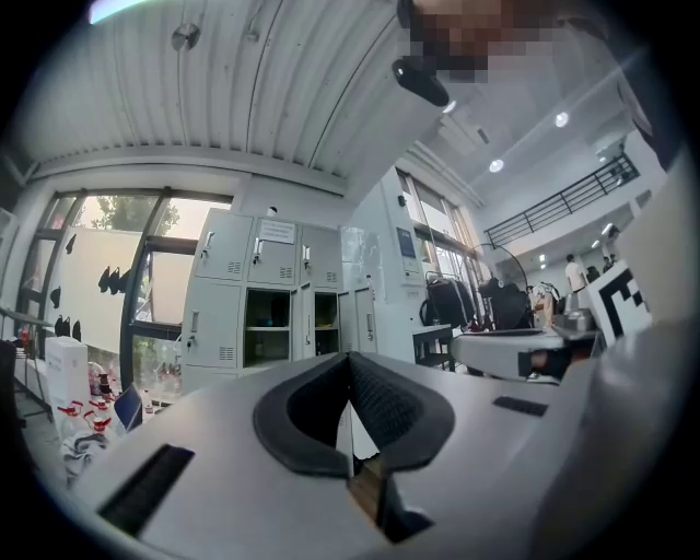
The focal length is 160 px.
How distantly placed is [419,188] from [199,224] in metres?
4.722

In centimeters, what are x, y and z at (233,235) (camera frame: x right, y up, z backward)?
(-66.7, 22.7, -83.2)

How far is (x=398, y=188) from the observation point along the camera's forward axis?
266.4 cm

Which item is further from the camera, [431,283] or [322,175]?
[431,283]

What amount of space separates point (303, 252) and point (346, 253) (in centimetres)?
36.2

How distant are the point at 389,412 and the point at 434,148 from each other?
200.26 inches

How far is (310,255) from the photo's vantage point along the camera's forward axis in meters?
1.030

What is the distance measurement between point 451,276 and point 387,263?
2082 millimetres

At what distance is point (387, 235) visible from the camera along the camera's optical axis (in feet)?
6.944

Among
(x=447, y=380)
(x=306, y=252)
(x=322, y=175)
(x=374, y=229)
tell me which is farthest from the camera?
(x=374, y=229)

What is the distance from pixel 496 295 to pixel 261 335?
6.536 feet

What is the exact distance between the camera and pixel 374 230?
2033mm

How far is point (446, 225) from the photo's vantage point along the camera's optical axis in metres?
4.027

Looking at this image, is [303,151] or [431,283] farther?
[431,283]

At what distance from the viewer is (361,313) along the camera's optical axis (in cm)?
90.2

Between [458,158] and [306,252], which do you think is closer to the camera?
[306,252]

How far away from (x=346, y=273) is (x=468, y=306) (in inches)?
78.83

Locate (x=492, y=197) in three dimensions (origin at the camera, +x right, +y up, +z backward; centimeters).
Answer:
(510.1, 273.5, -439.0)

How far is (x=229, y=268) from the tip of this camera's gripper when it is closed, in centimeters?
93.4

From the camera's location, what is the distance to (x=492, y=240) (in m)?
4.645

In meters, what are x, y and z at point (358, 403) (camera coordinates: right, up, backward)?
(0.006, -0.084, -0.092)

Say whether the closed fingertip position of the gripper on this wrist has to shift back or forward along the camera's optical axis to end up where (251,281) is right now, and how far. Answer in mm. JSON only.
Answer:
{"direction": "forward", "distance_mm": 706}

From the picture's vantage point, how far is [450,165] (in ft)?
12.160

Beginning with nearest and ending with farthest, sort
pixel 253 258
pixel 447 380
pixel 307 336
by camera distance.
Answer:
pixel 447 380
pixel 307 336
pixel 253 258

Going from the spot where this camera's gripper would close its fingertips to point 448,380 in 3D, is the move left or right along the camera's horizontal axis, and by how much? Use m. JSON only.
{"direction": "right", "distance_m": 0.040}

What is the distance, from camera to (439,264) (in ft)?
10.022

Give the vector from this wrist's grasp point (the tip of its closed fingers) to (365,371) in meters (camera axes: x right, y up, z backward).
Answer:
(0.002, -0.003, 0.022)
